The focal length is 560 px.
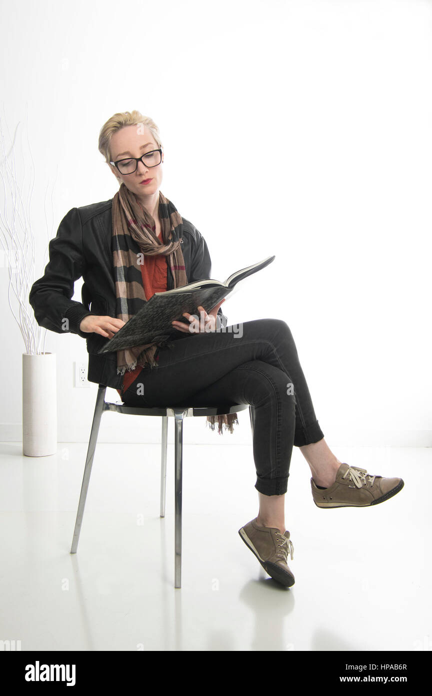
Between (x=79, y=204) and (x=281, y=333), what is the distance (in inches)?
70.6

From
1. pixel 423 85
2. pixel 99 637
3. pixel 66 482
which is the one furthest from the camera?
pixel 423 85

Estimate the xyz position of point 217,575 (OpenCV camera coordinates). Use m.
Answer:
(0.00, 0.55, 1.35)

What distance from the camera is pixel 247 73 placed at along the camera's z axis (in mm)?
2697

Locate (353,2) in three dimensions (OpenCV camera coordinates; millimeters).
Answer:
(660, -1659, 2672)

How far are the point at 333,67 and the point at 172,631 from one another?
8.47 feet

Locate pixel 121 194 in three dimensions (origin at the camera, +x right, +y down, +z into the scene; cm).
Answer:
(-25, -41, 148)

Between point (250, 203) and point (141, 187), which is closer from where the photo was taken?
point (141, 187)

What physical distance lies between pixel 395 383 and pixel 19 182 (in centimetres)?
212

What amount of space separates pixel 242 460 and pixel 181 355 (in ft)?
4.32

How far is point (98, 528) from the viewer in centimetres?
166

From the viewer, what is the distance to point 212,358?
1.30 m

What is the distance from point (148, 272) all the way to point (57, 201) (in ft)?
4.84

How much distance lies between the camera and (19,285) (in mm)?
2635

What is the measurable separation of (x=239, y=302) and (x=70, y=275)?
1.46 meters

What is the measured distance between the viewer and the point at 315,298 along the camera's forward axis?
2.78m

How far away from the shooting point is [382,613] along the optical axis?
117cm

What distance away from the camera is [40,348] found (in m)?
2.65

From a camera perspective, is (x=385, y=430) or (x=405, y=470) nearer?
(x=405, y=470)

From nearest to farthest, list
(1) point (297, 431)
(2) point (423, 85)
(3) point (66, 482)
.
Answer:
1. (1) point (297, 431)
2. (3) point (66, 482)
3. (2) point (423, 85)

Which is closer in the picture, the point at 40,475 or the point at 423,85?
the point at 40,475

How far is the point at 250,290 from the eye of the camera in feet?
9.07

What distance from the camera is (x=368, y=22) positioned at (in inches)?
105
